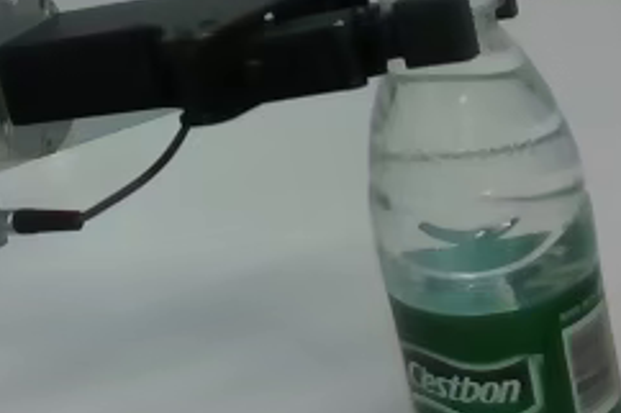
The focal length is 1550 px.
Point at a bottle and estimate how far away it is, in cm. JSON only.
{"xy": [483, 216], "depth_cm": 41.2}
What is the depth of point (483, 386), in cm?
42.6
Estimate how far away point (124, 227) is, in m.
0.713
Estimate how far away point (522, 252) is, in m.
0.414
